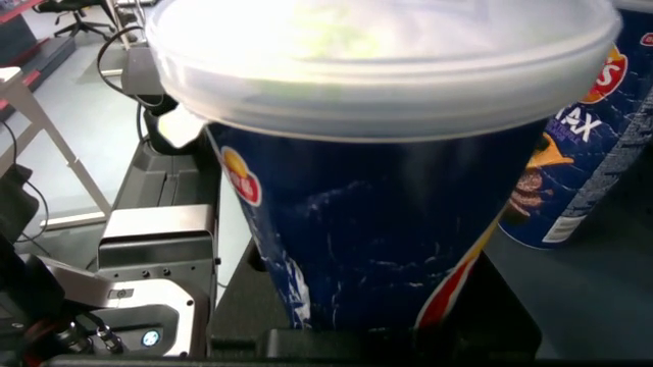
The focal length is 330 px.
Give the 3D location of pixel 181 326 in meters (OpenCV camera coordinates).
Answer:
(-0.162, 0.161, 0.374)

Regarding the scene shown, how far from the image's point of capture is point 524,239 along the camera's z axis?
1.023 ft

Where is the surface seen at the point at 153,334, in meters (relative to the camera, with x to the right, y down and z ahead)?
(-0.191, 0.169, 0.371)

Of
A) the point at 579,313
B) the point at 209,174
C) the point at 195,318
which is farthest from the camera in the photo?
the point at 209,174

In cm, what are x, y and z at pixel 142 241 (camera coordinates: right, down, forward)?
(-24.1, 7.6, 43.9)

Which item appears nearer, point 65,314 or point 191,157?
point 65,314

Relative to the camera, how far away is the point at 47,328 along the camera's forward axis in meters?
0.307

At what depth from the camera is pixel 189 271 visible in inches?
17.10

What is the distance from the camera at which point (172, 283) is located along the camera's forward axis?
40.7cm

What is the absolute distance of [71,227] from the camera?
1531 mm

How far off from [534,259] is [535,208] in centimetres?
4.8

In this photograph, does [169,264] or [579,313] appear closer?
[579,313]

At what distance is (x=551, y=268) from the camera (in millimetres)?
291

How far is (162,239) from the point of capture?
0.444m

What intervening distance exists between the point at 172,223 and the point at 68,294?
13.7cm

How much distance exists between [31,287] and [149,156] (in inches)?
11.91

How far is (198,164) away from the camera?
55.1cm

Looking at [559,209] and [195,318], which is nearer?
[559,209]

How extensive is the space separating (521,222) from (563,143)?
3.54 inches

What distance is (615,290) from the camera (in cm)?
27.2

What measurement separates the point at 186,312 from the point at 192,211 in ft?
0.474

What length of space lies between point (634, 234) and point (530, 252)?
95 millimetres

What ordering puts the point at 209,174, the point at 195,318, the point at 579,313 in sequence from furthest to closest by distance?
1. the point at 209,174
2. the point at 195,318
3. the point at 579,313
